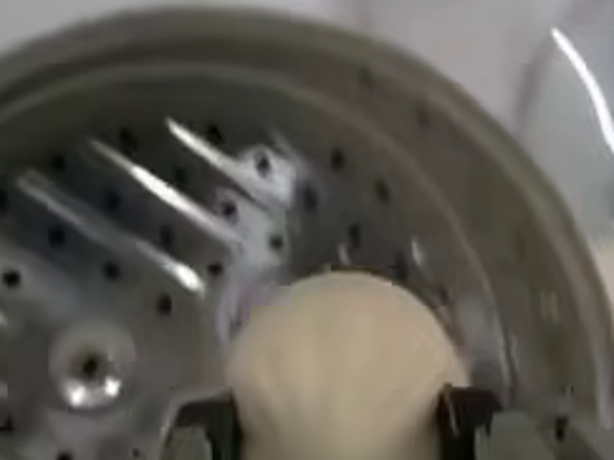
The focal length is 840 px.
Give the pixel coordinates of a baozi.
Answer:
(347, 372)

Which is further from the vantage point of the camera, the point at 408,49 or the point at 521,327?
the point at 408,49

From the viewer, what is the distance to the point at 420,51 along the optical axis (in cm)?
52.9

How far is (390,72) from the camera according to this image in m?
0.283

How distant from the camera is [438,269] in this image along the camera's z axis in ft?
1.171

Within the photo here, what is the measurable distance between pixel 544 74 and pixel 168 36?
1.171ft

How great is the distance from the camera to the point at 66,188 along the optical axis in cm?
31.2

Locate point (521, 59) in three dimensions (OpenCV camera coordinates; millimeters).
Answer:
(143, -114, 554)

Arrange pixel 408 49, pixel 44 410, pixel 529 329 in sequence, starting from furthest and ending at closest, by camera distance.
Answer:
1. pixel 408 49
2. pixel 529 329
3. pixel 44 410

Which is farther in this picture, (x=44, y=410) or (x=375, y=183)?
(x=375, y=183)

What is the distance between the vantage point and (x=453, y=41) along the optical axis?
537 mm

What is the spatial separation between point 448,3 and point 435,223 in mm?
236

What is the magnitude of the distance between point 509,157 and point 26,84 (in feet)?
0.547

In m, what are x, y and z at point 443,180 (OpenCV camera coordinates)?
(0.055, -0.020, 0.336)

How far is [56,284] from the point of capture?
31.1 centimetres

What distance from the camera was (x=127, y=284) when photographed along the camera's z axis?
1.049ft

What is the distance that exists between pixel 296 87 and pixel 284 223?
0.055m

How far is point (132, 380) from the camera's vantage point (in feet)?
1.047
